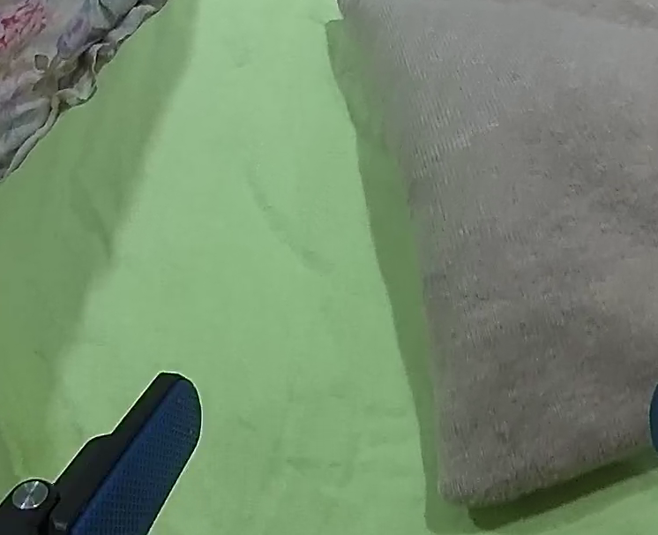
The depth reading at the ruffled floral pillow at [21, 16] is 38.4 cm.
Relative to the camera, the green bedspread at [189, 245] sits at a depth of 30.5 cm.
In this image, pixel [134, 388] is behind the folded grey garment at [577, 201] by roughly 6.8 cm.
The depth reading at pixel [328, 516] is 20.2 cm.
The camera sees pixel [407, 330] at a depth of 23.9 cm.
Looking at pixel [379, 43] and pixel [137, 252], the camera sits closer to pixel [379, 43].
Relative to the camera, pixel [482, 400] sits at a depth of 17.6 cm.
